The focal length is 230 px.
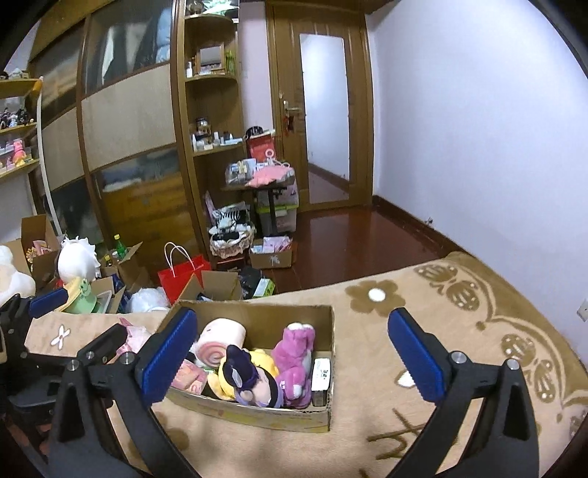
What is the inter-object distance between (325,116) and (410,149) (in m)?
0.765

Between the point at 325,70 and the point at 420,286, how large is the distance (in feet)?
6.226

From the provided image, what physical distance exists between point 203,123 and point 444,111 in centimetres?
153.7

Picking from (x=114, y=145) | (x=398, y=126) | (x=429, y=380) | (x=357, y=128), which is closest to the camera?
(x=429, y=380)

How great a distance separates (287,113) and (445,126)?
1192 millimetres

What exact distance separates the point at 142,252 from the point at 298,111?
5.210ft

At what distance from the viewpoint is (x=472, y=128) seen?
88.0cm

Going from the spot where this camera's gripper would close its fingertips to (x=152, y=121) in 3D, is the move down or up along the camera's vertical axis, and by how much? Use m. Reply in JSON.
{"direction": "up", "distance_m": 0.700}

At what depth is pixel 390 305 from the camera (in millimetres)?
402

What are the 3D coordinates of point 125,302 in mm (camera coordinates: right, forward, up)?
(-781, 820, -269)

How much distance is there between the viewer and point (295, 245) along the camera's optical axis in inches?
61.16

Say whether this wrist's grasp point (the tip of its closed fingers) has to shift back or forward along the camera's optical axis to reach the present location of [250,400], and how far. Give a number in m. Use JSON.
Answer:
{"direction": "forward", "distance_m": 0.049}

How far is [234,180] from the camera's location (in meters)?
1.238

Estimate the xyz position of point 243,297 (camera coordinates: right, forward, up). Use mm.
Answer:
(-203, 882, -215)

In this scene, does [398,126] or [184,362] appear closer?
[184,362]

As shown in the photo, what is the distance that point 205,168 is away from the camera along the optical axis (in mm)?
1321

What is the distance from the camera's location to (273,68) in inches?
54.86

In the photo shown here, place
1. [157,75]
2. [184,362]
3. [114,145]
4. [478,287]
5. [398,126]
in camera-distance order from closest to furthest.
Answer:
[184,362] → [478,287] → [157,75] → [114,145] → [398,126]

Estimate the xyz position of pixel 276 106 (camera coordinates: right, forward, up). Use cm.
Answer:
(-13.2, 155.7, 108.5)

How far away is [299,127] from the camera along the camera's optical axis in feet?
5.496

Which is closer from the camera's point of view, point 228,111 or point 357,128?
point 228,111

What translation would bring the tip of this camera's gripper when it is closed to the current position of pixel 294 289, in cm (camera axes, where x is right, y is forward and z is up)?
(0.4, 104.6, -20.2)

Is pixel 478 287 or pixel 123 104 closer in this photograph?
pixel 478 287

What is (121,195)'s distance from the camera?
111.9 cm

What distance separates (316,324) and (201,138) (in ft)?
4.101

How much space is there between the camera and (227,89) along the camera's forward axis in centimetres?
114.7

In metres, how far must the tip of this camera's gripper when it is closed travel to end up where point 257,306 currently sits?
0.184
